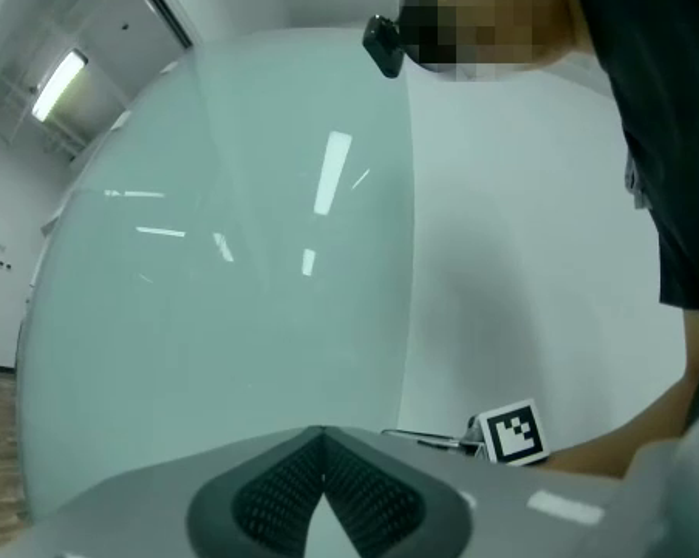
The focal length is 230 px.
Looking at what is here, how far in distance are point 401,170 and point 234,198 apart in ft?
1.348

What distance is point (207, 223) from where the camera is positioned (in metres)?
0.442

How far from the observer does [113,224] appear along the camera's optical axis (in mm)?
395

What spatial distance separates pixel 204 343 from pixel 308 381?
8.93 inches

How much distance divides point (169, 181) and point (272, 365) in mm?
495

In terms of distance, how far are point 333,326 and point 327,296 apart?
66 millimetres

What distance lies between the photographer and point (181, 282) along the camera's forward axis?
409 mm

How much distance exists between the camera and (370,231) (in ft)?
1.751

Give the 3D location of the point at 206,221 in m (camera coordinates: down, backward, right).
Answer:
(-0.129, -0.441, -0.297)

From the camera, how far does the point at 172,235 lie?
1.373ft

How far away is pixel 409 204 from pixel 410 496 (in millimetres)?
594

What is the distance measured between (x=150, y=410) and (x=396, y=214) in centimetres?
72.1

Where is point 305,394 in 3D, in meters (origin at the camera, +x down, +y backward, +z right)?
(0.236, -0.432, -0.088)

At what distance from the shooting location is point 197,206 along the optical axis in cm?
44.4

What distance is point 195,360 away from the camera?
15.46 inches

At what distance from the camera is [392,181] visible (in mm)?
575

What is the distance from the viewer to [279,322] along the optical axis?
449 millimetres

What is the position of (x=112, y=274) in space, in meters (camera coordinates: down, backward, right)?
(-0.031, -0.374, -0.523)
